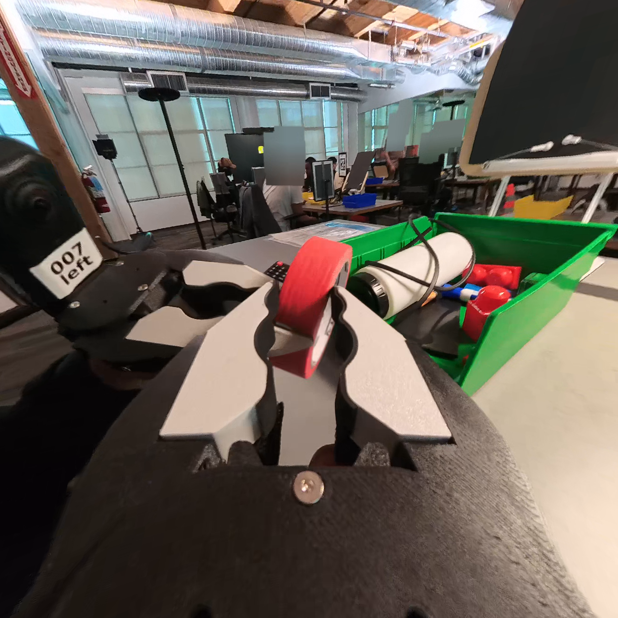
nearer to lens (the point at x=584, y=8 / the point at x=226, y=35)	point at x=584, y=8
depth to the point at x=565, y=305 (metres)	0.329
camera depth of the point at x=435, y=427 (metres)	0.067
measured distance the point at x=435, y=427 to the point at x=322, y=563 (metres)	0.041
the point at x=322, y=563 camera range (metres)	0.042
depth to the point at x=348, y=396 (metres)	0.074
